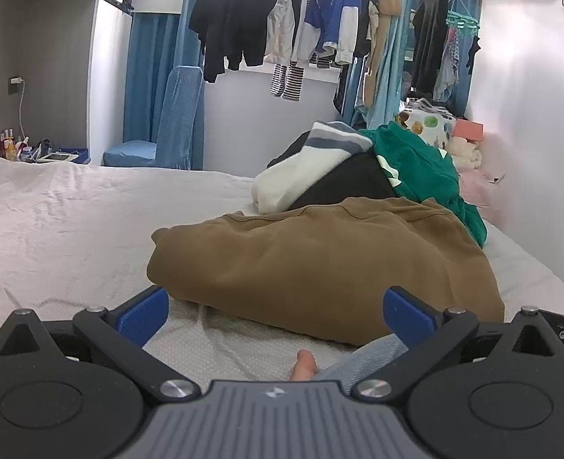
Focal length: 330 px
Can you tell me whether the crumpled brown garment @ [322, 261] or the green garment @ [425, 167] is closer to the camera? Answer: The crumpled brown garment.
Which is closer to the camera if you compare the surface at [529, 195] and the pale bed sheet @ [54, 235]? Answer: The pale bed sheet @ [54, 235].
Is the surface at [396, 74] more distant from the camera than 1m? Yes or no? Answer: Yes.
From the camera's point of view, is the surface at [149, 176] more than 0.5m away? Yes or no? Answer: Yes.
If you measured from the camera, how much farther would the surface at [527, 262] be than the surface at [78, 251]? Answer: 0.157m.
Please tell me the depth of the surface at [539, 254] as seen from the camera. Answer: 1.523m.
